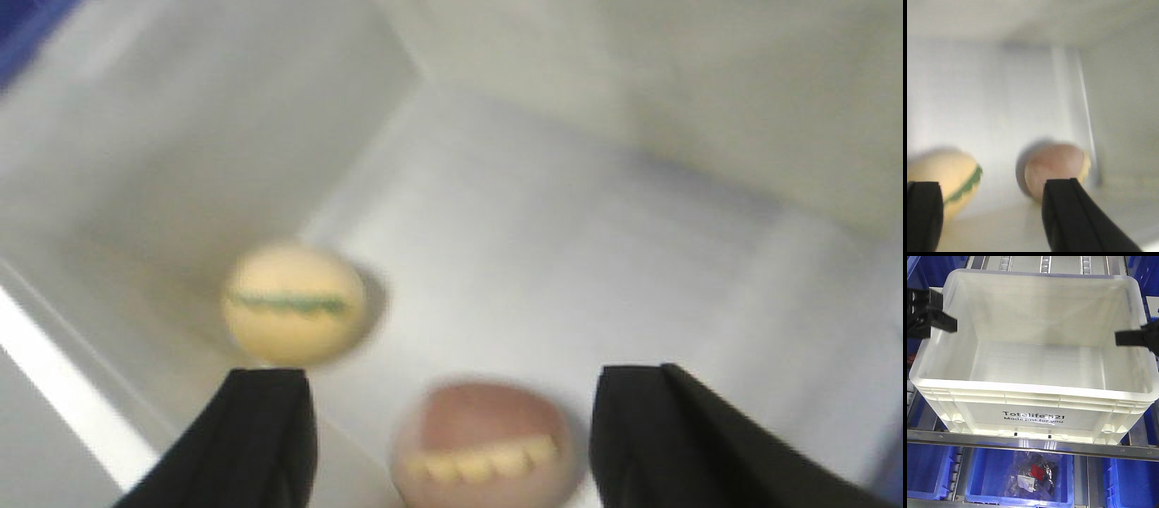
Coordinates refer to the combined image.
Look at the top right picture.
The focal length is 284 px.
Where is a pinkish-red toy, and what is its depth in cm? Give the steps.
Pixel: (1053, 170)
Endpoints: (1025, 182), (1086, 153)
Size in pixels = √((1086 − 1025)² + (182 − 153)²) = 68 px
Physical size ≈ 9.9 cm
Depth = focal length × physical size ÷ size in pixels = 284 × 9.9 ÷ 68 = 41.3 cm
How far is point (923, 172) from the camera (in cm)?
32.8
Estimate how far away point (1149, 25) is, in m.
0.376
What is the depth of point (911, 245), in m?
0.076
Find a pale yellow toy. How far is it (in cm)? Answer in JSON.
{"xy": [946, 180], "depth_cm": 31.5}
